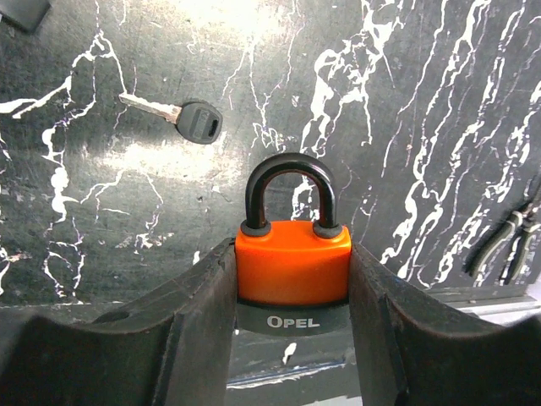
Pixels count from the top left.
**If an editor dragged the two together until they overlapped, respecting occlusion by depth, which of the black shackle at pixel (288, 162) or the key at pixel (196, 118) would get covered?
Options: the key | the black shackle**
the key

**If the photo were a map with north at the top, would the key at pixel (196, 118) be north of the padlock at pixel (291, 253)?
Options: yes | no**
yes

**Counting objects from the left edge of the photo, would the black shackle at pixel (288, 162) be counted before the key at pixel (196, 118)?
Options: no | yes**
no

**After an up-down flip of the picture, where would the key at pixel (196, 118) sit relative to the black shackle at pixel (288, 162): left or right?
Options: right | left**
left

